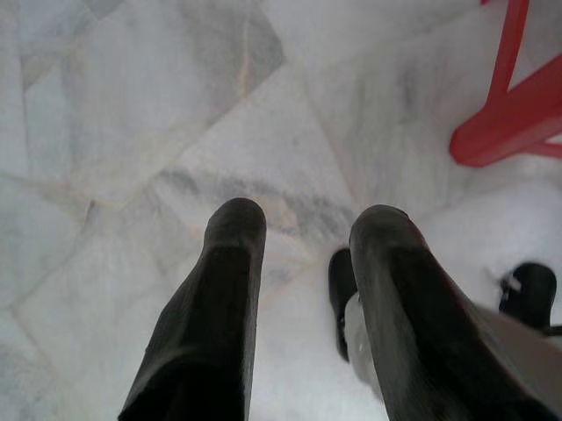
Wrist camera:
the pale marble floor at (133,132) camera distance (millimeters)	695
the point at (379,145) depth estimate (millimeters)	635
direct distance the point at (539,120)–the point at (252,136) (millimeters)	437
